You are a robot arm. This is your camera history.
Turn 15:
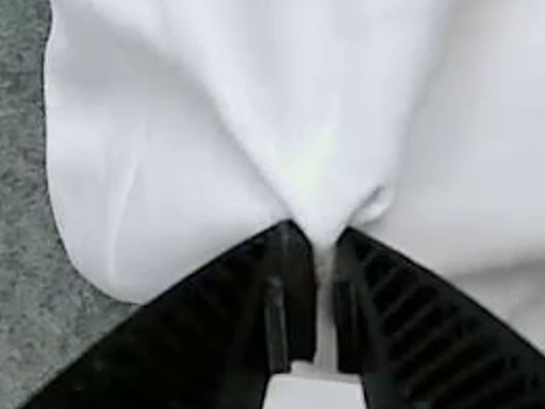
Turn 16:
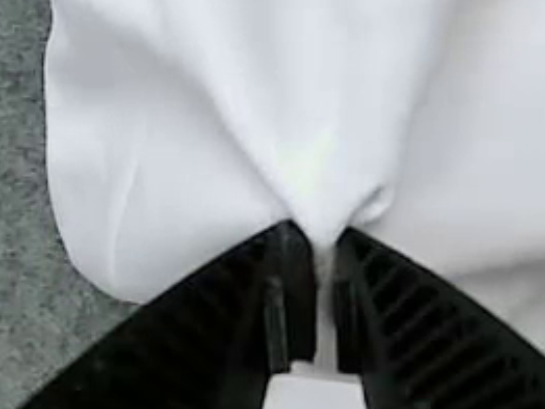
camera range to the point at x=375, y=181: 5.8 inches
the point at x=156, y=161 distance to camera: 6.8 inches
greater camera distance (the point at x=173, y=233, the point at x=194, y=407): the point at x=173, y=233
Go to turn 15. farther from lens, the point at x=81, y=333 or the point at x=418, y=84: the point at x=81, y=333
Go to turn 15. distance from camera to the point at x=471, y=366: 4.1 inches
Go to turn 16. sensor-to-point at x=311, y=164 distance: 5.9 inches
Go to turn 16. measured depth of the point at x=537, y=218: 6.5 inches
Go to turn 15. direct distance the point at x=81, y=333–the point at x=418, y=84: 5.6 inches
